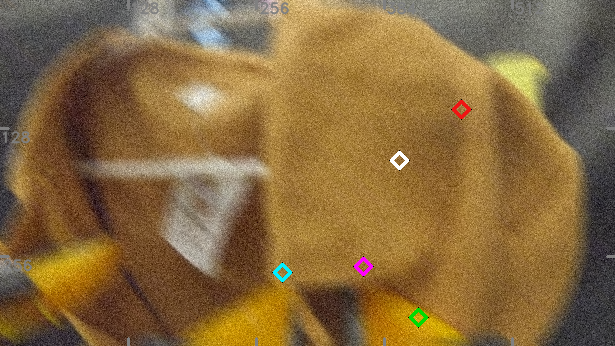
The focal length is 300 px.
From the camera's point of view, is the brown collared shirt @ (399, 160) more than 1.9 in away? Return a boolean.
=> true
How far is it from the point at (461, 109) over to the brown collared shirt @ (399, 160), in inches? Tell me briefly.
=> It comes to 1.4 in.
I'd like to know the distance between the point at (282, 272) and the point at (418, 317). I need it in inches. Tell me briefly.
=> Roughly 2.1 in.
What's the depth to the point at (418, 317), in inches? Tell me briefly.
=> It's about 3.6 in away.
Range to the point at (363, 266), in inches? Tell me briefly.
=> Somewhere near 3.9 in.
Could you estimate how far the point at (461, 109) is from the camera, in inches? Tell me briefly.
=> That's 3.8 in.
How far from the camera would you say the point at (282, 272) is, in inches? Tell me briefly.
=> Its depth is about 3.8 in.
